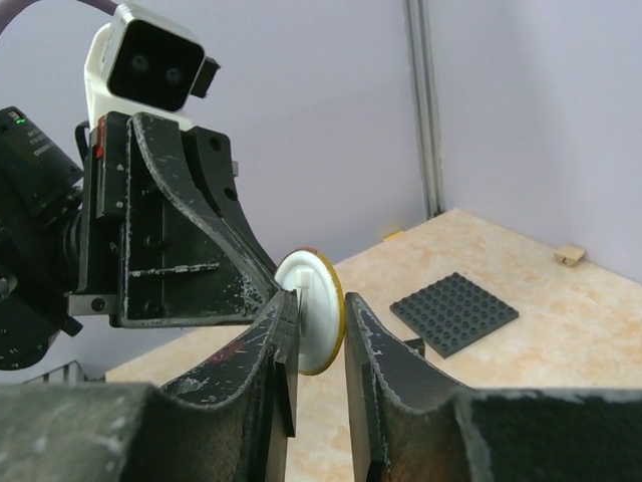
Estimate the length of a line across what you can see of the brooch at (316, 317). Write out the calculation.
Physical size ≈ 4.1 cm
Edge pixels: (299, 249), (329, 365)
Apparent size = √((329 − 299)² + (365 − 249)²) = 120 px
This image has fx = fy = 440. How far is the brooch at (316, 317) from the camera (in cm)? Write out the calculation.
Distance = focal length × physical size ÷ apparent size = 440 × 4.1 ÷ 120 = 15.0 cm
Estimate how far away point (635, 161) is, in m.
0.55
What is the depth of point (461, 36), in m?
0.70
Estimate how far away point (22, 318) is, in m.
0.26
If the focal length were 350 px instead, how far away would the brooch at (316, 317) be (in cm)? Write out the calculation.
Distance = focal length × physical size ÷ apparent size = 350 × 4.1 ÷ 120 = 12.0 cm
